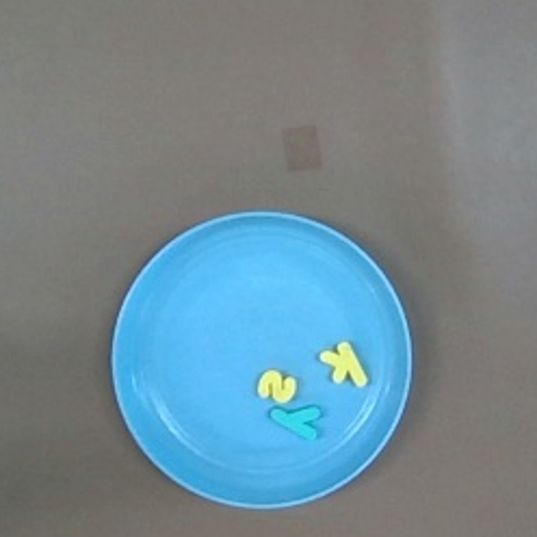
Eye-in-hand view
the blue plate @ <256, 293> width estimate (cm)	19.7
